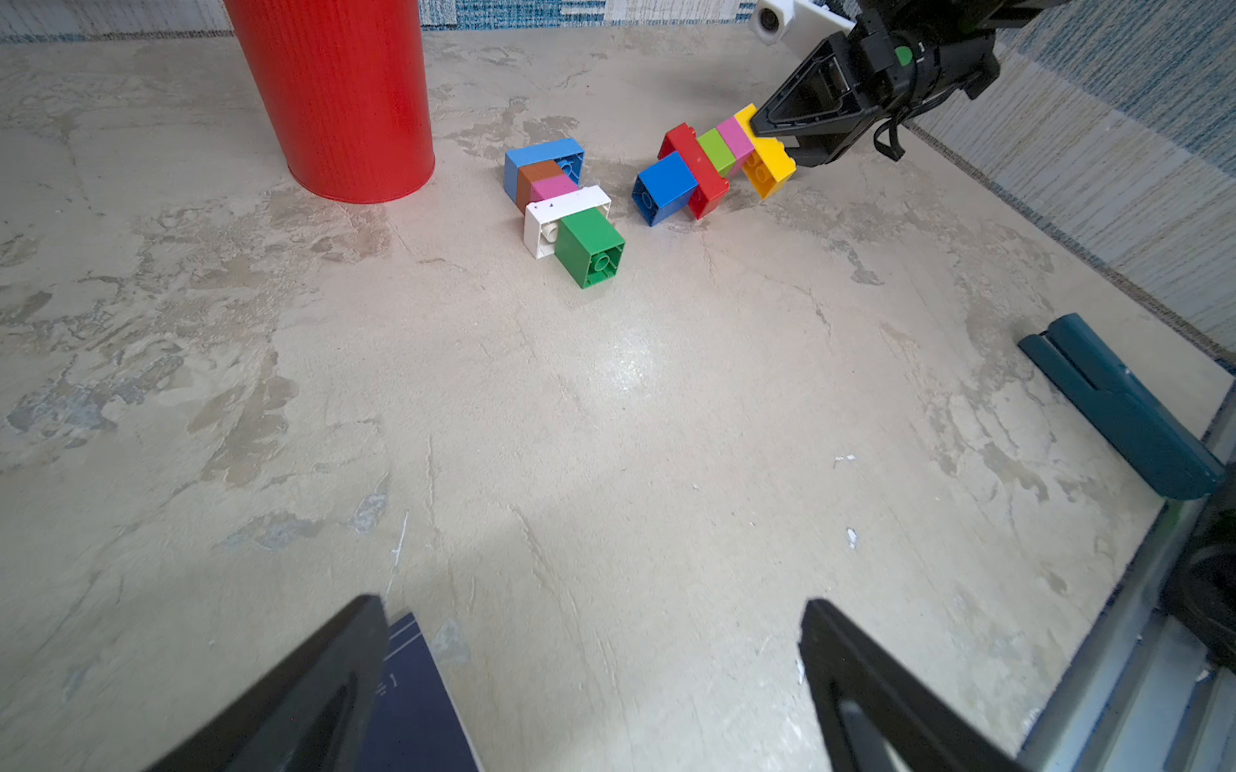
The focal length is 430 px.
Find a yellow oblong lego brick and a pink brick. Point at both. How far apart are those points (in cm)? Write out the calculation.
Yellow oblong lego brick: pixel (770, 167), depth ≈ 36.2 cm
Pink brick: pixel (731, 132), depth ≈ 35.9 cm
Offset across the image ≈ 4.2 cm
Depth offset = 36.2 - 35.9 = 0.3 cm
Total distance = √(offset across the image² + depth offset²) = √(4.2² + 0.3²) = 4.2 cm
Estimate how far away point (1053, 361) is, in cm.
36.2
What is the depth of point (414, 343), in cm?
26.4
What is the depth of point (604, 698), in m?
0.190
